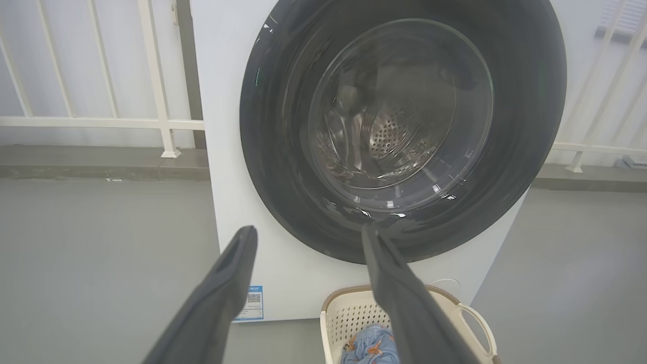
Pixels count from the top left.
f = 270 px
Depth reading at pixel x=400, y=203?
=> 52.6 centimetres.
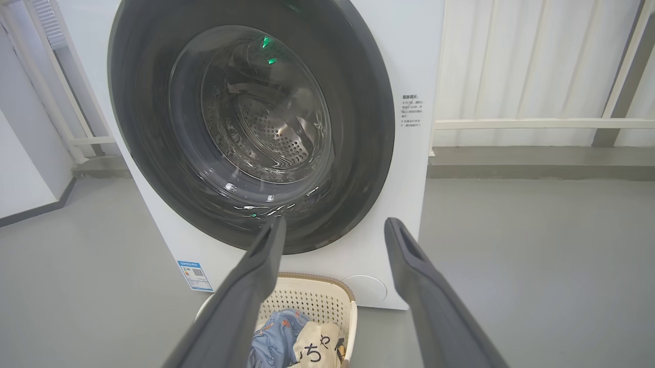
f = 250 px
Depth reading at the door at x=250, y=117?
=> 46.4 centimetres.
